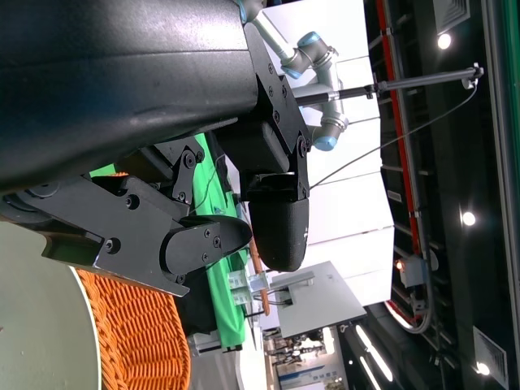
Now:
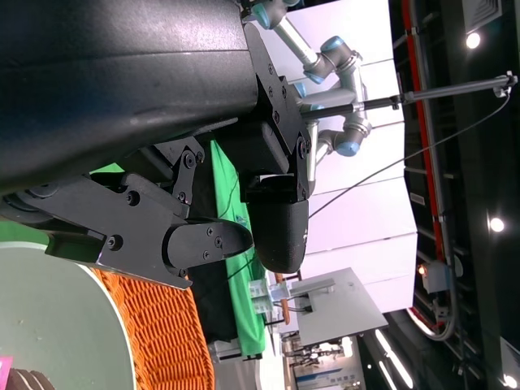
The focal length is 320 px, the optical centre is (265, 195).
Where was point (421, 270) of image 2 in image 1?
[398, 265]
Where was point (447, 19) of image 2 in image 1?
[419, 20]
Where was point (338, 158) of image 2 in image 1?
[316, 153]
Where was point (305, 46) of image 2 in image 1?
[283, 41]
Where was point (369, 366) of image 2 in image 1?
[350, 362]
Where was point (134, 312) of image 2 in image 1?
[106, 294]
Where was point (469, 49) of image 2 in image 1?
[440, 50]
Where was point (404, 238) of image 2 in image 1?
[381, 232]
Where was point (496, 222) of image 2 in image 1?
[468, 216]
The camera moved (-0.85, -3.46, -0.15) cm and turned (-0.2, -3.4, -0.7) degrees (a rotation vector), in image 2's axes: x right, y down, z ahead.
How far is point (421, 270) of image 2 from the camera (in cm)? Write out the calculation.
Match in image 1: (398, 265)
Lens distortion: small
Without the rotation = (398, 265) rotated by (0.2, 3.4, 0.7) degrees = (420, 267)
Parallax in y = 267 - 270 = -3 px, too small to triangulate
Depth by eye ~ 427.9 cm
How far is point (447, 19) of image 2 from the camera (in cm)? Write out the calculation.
Match in image 1: (419, 20)
Lens distortion: small
Without the rotation = (419, 20) rotated by (0.2, 3.4, 0.7) degrees = (446, 15)
Parallax in y = 15 - 19 = -4 px, too small to triangulate
Depth by eye ~ 272.5 cm
